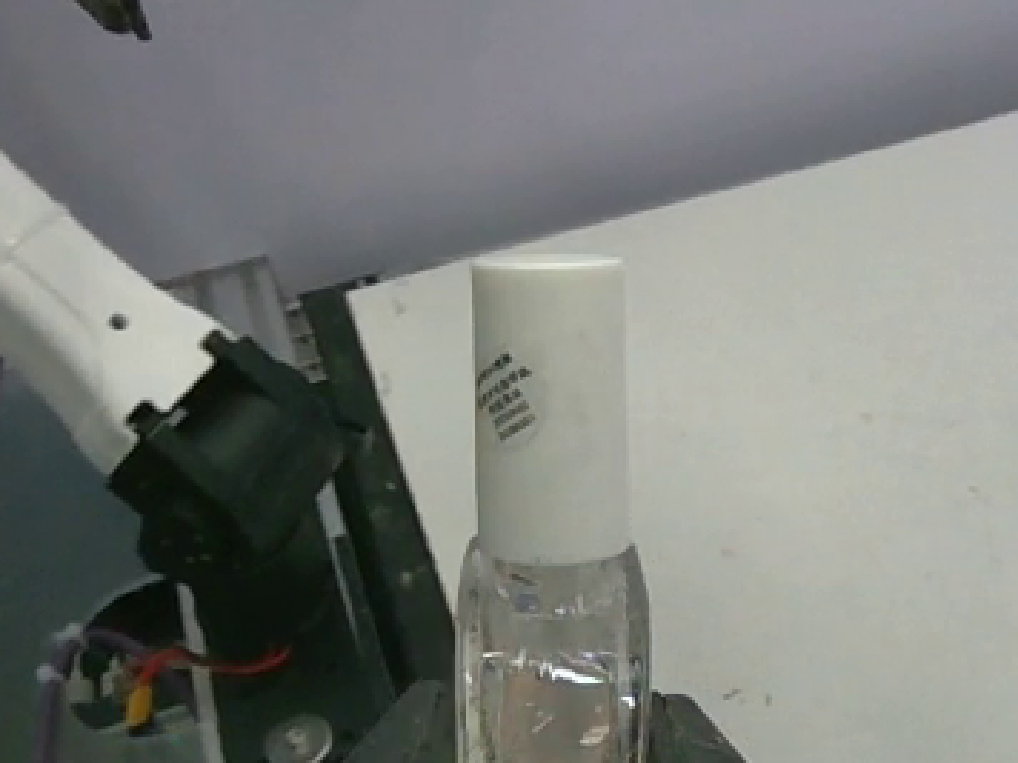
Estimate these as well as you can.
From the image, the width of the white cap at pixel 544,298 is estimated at 0.6in.
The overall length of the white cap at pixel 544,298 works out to 1.2in.
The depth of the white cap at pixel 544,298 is 4.6in.
